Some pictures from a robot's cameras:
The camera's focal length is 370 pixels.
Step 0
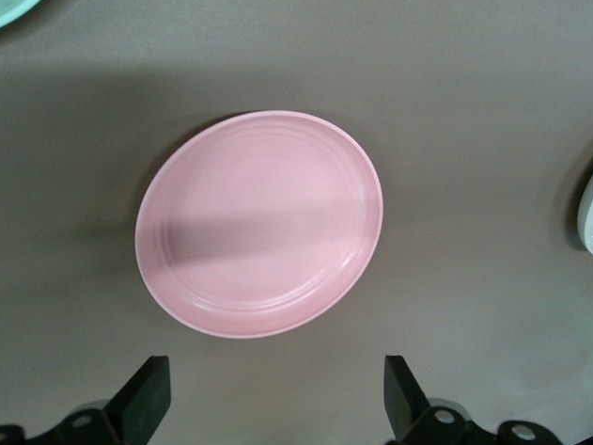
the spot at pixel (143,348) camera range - 32.0 centimeters
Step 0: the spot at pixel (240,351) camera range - 36.3 centimeters
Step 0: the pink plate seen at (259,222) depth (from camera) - 30.2 centimeters
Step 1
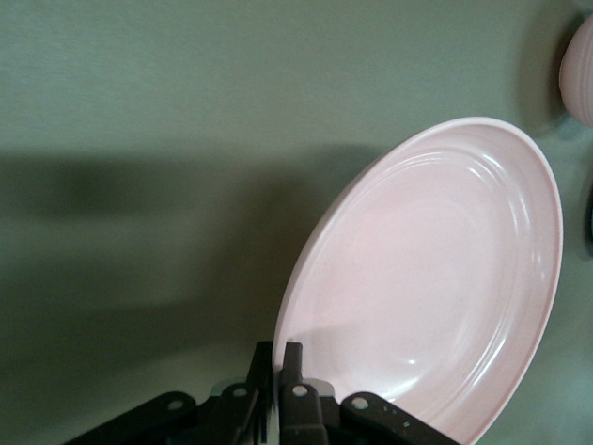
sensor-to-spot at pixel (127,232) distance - 19.0 centimeters
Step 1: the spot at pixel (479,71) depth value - 30.2 centimeters
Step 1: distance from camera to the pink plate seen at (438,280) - 19.9 centimeters
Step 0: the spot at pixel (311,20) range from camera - 25.0 centimeters
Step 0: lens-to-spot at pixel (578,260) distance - 51.0 centimeters
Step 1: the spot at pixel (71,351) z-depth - 18.7 centimeters
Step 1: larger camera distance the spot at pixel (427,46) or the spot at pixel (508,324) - the spot at pixel (427,46)
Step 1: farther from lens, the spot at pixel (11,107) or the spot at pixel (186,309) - the spot at pixel (186,309)
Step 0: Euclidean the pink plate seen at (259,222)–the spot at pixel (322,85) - 11.8 centimeters
